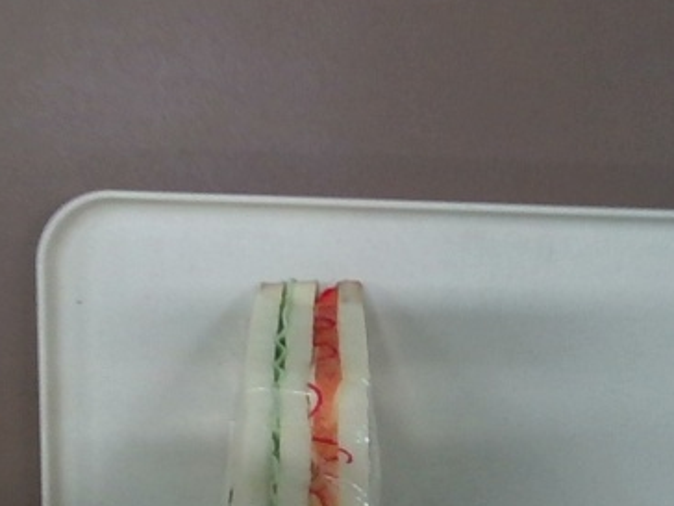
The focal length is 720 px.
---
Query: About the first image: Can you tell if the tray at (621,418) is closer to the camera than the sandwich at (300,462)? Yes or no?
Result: no
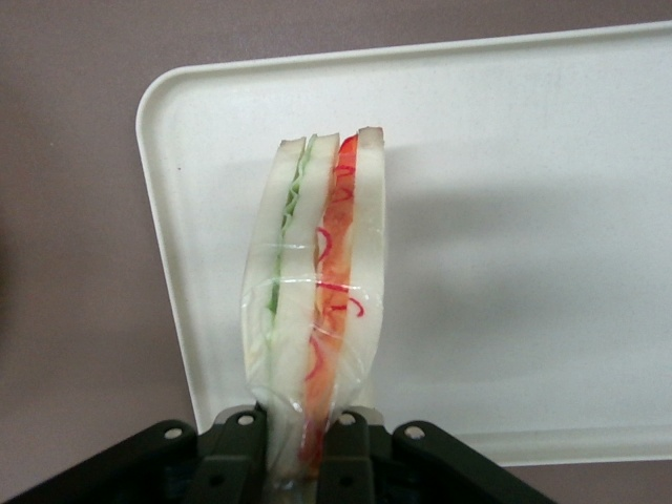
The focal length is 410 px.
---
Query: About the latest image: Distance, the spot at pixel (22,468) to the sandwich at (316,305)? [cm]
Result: 31.9 cm
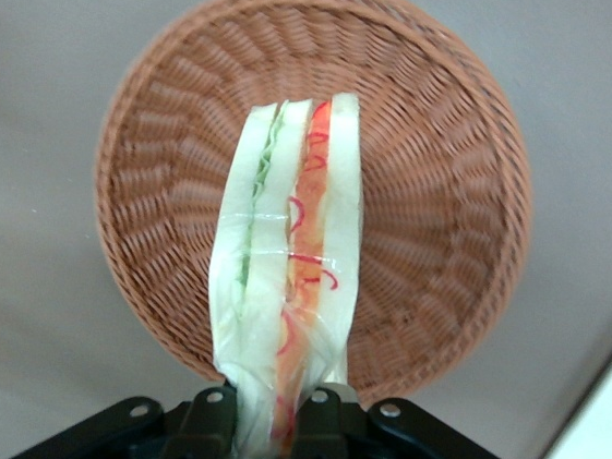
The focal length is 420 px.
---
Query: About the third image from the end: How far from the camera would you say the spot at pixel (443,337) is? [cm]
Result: 33.8 cm
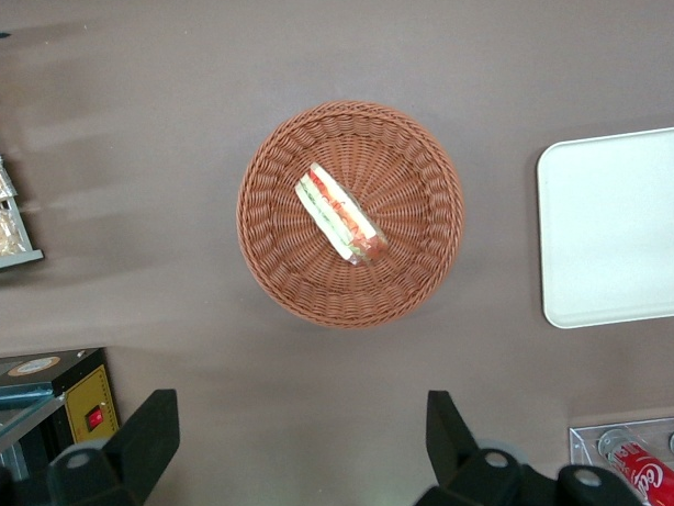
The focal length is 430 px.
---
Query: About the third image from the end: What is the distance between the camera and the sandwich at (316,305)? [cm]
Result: 13.7 cm
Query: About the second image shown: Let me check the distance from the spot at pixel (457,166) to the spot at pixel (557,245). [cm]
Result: 7.8 cm
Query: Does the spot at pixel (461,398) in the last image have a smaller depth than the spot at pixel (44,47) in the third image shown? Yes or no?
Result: no
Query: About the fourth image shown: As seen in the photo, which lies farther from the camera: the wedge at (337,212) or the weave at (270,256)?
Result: the weave
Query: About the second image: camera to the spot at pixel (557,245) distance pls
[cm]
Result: 24.4 cm
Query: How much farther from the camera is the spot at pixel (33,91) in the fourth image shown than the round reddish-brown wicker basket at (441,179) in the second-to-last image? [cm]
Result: 29.0 cm
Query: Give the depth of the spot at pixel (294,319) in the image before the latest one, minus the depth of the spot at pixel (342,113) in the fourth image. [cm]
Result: -39.9 cm
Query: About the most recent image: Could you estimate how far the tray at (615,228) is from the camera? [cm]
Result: 59.6 cm
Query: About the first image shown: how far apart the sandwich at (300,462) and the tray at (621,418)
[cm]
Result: 16.9 cm
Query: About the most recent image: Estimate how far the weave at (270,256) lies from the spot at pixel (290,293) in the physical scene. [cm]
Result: 5.7 cm
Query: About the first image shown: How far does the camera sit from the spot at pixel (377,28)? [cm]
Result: 32.6 cm
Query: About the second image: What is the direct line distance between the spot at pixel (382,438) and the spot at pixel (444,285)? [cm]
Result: 15.1 cm
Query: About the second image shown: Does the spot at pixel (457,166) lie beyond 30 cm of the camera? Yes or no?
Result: no
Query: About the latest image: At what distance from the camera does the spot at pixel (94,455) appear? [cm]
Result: 10.8 cm
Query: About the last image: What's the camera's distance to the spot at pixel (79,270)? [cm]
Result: 62.8 cm
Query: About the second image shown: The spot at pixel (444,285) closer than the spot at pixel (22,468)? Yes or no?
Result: yes
